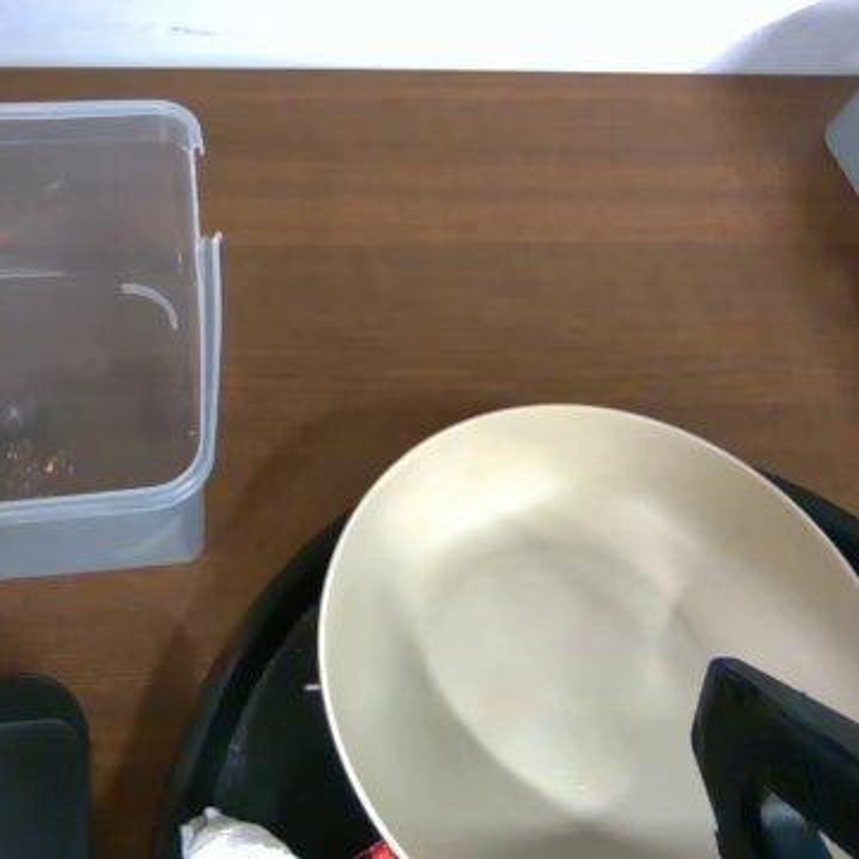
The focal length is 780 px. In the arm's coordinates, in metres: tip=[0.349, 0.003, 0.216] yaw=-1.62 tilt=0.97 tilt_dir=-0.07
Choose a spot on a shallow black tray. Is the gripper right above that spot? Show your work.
Shallow black tray: at (258, 764)
Spot straight below the gripper: (300, 817)
Error right in the picture: about -0.016 m
Error up in the picture: about 0.017 m
Picture right, in the arm's axes = (cos(yaw), sin(yaw)) = (cos(-1.62), sin(-1.62)) = (-0.049, -0.999)
Picture up, in the arm's axes = (-sin(yaw), cos(yaw)) = (0.999, -0.049)
Move = error right * picture right + error up * picture up = -0.016 * (-0.049, -0.999) + 0.017 * (0.999, -0.049) = (0.018, 0.015) m
Target = tip + move = (0.349, 0.003) + (0.018, 0.015) = (0.367, 0.018) m
Distance to move = sqrt(0.018^2 + 0.015^2) = 0.023 m
Lined up (within 0.02 m)? 0.023 >= 0.02, so no
